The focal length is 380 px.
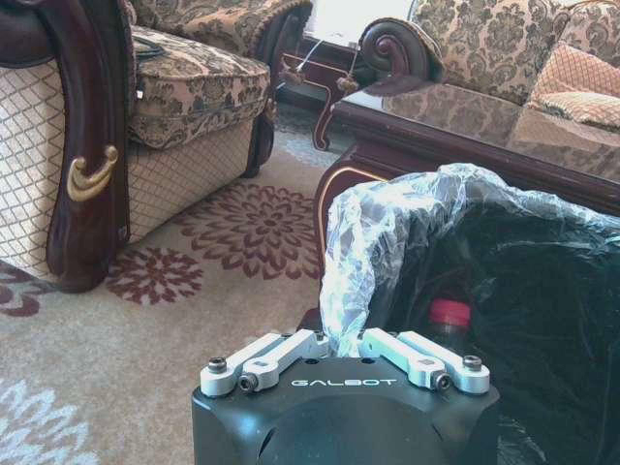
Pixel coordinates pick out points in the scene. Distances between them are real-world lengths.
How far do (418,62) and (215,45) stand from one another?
0.873 metres

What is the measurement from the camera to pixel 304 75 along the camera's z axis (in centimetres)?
180.6

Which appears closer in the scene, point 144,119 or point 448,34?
point 144,119

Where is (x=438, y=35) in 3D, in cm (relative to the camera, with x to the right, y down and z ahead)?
(67.1, -107.6, 201.0)

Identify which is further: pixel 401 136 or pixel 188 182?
pixel 188 182

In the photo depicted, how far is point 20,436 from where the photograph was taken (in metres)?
0.546

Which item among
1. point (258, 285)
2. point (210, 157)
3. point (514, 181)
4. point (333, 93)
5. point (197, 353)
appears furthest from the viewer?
point (333, 93)

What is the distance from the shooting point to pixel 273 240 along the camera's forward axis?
1.149 metres

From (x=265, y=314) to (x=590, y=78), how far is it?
6.506ft

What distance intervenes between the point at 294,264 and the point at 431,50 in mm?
1148

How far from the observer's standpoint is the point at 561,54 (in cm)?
187.0

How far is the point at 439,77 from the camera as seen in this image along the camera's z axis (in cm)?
166.0

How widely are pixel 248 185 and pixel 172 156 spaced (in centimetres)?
51.8

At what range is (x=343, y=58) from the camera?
1.746 metres

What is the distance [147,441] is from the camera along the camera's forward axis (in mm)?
579

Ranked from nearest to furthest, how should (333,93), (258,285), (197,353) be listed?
(197,353), (258,285), (333,93)

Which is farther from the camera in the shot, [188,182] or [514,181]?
[188,182]

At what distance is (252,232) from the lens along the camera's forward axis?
3.820 feet

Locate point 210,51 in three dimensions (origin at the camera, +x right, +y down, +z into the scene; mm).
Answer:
(-269, -495, 1008)

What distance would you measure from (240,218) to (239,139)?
265 millimetres

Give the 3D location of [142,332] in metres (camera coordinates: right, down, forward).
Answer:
(-0.334, 0.187, 0.751)

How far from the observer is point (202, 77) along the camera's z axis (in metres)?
0.832

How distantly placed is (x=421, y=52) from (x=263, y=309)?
1298 millimetres
